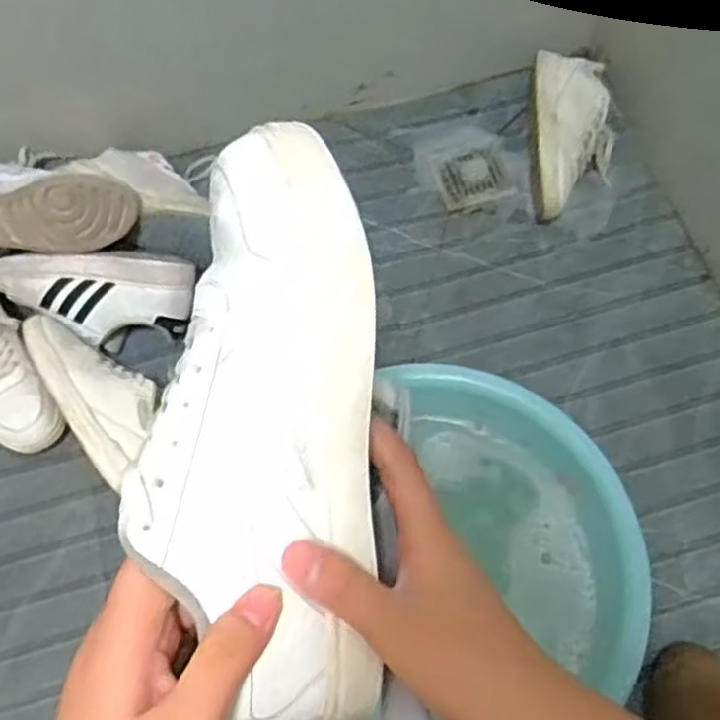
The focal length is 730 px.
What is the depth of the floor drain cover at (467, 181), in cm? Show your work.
Edges: (439, 189), (503, 170)
Physical size ≈ 8.9 cm
Size in the image = sqrt((503 - 439)^2 + (189 - 170)^2) = 67 px
Depth = focal length * physical size / size in the image = 730 * 8.9 / 67 = 97.0 cm
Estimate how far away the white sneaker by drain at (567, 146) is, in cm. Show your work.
Edges: (553, 52), (553, 220)
Physical size ≈ 21.6 cm
Size in the image = 220 - 52 = 168 px
Depth = focal length * physical size / size in the image = 730 * 21.6 / 168 = 93.9 cm
